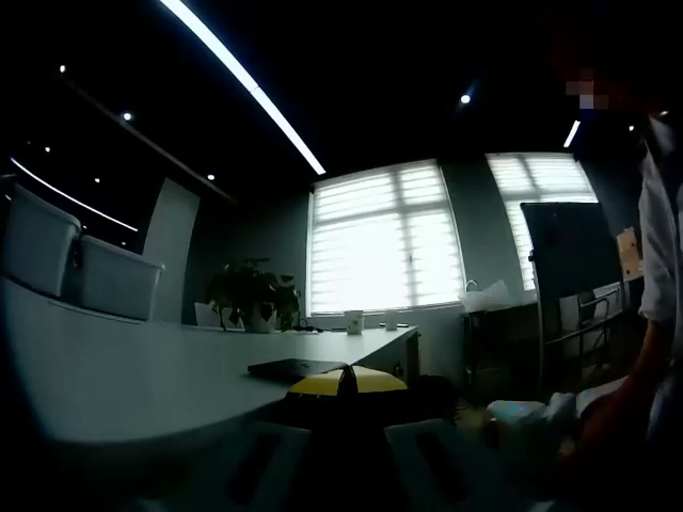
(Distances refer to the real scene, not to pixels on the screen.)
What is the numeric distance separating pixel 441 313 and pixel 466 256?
2.033 feet

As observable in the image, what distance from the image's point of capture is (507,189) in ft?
6.573

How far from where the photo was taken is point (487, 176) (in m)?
2.127

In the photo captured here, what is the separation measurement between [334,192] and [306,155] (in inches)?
29.80

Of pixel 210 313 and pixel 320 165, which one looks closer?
pixel 210 313

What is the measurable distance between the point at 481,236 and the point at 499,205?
1.494ft

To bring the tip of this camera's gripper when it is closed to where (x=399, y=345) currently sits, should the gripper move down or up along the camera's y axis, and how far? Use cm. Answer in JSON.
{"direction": "down", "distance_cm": 13.4}

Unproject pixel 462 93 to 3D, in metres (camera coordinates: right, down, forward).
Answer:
(1.209, -1.760, 1.645)

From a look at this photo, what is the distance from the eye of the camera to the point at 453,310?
1.969 meters

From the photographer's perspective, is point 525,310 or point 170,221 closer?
point 525,310

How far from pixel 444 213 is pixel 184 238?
3.331m

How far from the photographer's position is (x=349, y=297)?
243.0cm

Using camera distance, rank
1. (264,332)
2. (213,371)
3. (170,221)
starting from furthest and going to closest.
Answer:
(170,221)
(264,332)
(213,371)

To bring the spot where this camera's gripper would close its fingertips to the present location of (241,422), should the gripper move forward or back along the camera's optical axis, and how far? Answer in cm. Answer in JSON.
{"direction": "back", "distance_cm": 6.7}

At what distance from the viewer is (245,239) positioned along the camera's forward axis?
121.84 inches

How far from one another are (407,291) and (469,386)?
1138 millimetres

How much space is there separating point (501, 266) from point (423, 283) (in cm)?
84.2

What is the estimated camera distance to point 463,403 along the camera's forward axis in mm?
1363

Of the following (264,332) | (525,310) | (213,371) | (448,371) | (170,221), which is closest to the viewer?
(213,371)

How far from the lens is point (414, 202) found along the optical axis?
2.452 meters

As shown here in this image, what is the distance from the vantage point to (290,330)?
3.270 ft

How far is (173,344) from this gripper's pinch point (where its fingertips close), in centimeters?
23.6

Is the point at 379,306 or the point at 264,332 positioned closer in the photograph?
the point at 264,332

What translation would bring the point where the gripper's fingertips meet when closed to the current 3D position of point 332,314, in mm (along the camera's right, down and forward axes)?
(-168, 539, 2281)

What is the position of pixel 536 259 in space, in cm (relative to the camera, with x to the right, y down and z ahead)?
(114.4, -0.3, 101.0)

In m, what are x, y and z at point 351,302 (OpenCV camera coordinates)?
(0.039, 0.457, 2.406)

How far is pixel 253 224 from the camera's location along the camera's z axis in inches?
123.05
